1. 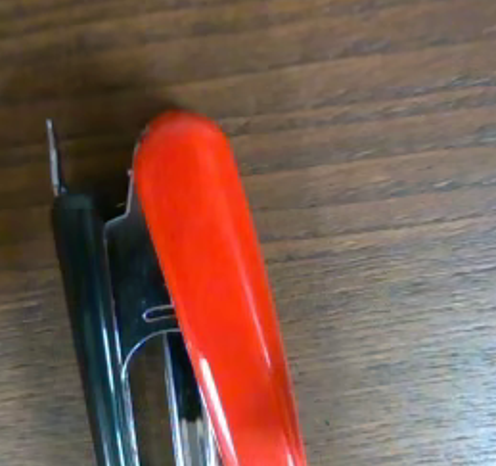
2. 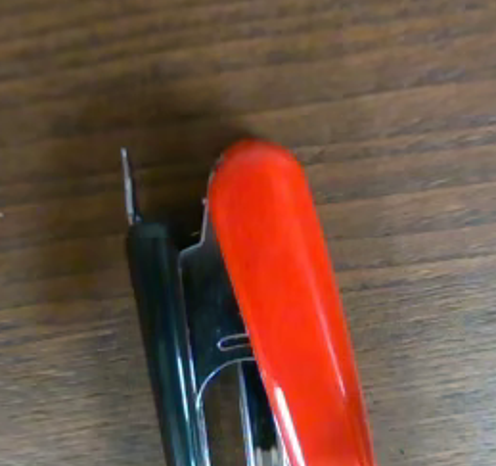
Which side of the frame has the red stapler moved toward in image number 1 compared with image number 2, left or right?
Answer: left
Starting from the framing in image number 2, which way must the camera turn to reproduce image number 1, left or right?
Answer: right
